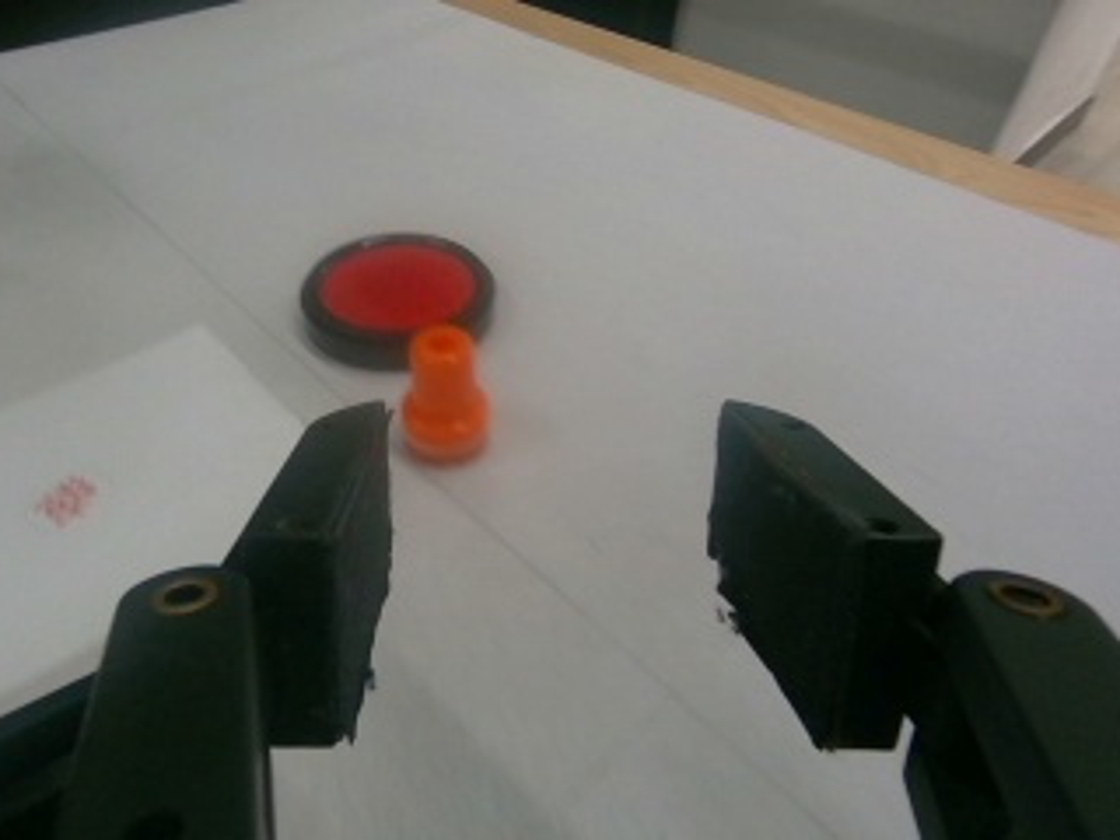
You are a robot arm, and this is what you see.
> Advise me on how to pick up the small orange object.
Grip it by its narrower upper part from the sides and lift it straight up, without knocking the round pad behind it.
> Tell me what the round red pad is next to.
It is right next to the small orange stamp-like object, which stands in front of it.
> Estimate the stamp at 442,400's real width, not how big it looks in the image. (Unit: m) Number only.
0.024
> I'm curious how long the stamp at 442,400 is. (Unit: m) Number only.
0.041
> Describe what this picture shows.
Two dark gripper jaws reach over a pale tabletop with a small orange stamp-like object, a round red pad in a dark case, and a white sheet of paper with a red mark.
